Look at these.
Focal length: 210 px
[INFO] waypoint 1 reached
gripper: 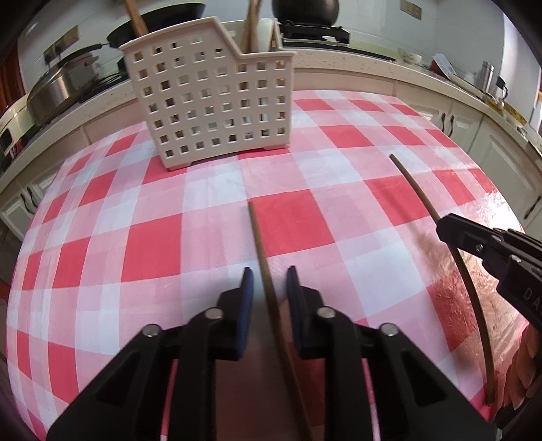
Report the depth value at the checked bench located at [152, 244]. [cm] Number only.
15.0
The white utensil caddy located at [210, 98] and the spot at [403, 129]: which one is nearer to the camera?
white utensil caddy located at [210, 98]
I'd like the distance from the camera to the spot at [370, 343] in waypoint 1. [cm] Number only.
6.5
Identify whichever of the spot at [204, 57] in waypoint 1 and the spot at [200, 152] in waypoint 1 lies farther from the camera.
spot at [200, 152] in waypoint 1
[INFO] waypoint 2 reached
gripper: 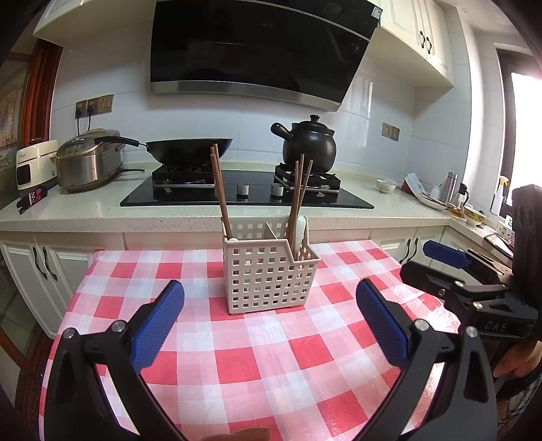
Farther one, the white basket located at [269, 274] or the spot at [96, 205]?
spot at [96, 205]
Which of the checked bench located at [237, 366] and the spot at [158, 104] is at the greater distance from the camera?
spot at [158, 104]
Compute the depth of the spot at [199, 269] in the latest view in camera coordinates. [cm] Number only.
42.9
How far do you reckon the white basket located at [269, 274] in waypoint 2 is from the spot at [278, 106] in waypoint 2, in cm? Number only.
91.3
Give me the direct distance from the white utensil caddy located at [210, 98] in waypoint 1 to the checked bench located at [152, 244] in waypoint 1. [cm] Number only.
13.5
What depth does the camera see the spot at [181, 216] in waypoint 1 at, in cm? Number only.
16.7
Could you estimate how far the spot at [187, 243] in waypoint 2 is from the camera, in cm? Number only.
47.9
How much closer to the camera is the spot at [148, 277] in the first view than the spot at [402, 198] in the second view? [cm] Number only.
79.0
